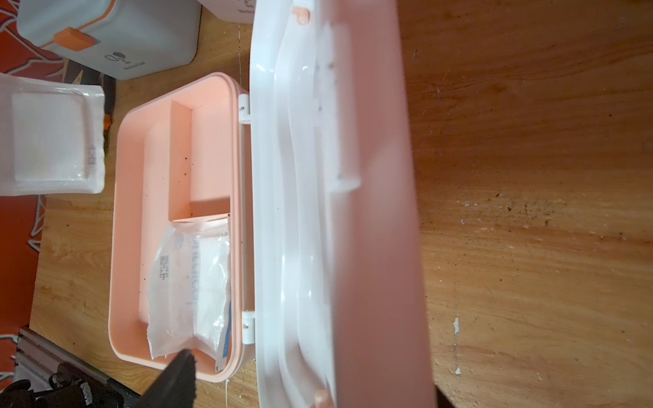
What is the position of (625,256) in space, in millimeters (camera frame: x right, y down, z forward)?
(203, 33, 230)

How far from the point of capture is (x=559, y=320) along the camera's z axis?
24.1cm

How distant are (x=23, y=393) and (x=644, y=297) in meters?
0.682

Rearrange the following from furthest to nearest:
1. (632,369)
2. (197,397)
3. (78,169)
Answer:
(197,397), (78,169), (632,369)

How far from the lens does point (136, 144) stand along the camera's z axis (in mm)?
297

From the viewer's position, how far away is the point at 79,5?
1.003 feet

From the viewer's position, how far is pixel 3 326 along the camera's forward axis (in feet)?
1.885

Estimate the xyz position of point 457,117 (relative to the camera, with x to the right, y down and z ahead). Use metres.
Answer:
(0.115, -0.073, 0.279)

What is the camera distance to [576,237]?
241 mm

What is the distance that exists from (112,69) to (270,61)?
0.434 m

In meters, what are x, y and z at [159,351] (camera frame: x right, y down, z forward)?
(-0.138, 0.113, 0.233)

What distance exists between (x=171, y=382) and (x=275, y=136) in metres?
0.146

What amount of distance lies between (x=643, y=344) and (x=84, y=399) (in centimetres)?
67.1

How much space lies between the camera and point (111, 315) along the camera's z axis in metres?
0.260

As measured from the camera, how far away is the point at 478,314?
260 millimetres

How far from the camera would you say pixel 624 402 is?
0.225m

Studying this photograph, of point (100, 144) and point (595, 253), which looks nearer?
point (595, 253)

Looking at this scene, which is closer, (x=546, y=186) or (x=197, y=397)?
(x=546, y=186)

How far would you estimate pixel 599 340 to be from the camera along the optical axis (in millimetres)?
232

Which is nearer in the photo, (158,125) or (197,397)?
(158,125)

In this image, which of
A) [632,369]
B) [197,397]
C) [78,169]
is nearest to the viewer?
[632,369]

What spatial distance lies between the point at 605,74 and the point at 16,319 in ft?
3.346

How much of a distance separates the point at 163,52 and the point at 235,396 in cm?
44.3
